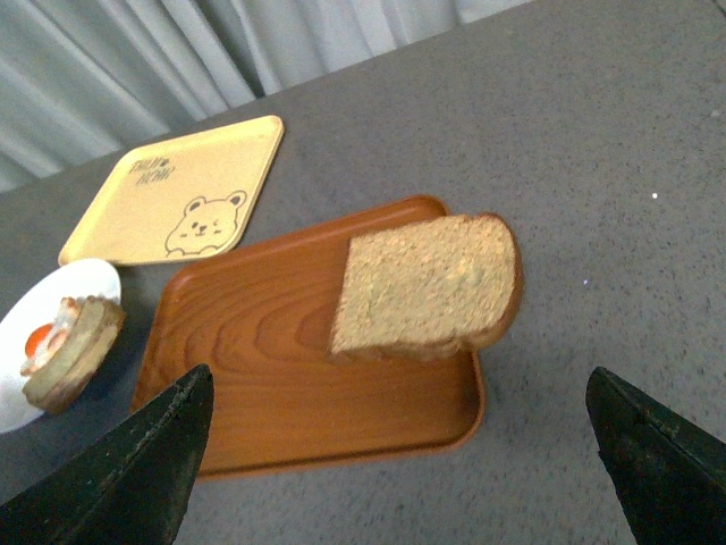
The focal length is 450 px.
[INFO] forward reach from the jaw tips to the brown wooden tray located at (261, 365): 217 millimetres.
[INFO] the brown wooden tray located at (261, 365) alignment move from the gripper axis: 95 millimetres to the left, 185 millimetres down.
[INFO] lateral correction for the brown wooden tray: 95 millimetres to the left.
